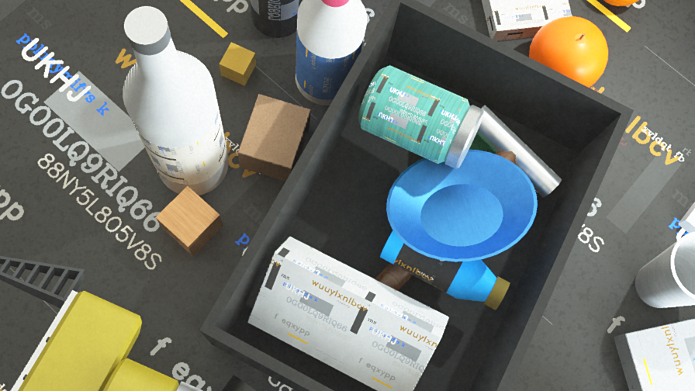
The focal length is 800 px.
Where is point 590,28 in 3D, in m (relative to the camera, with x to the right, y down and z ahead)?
(0.259, -0.178, 0.847)

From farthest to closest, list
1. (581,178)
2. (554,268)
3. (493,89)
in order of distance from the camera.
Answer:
1. (493,89)
2. (581,178)
3. (554,268)

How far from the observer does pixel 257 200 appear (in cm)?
84.3

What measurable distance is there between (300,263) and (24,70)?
0.391 m

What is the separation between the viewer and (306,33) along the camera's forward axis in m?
0.749

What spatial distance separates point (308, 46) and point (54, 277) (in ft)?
1.135

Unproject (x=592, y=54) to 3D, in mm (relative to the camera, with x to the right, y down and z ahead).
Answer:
(259, -149, 839)

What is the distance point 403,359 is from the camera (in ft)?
2.381

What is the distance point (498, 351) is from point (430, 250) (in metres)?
0.126

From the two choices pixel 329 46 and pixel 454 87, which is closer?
pixel 329 46

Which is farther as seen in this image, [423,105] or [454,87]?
[454,87]

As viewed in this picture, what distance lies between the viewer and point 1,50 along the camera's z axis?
2.848ft

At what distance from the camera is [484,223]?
2.480 feet

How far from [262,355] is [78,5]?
468 millimetres

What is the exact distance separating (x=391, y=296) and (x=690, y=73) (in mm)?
469

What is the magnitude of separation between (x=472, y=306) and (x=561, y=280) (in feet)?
0.332

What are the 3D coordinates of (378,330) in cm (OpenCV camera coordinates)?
(2.9, 12.3, 72.3)

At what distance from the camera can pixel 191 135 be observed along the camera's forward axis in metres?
0.680

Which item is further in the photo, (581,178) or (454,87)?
(454,87)

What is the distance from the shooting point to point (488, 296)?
754mm

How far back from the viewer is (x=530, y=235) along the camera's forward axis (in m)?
0.852

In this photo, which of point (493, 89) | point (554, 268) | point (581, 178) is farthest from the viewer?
point (493, 89)

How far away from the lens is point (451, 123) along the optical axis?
0.738m
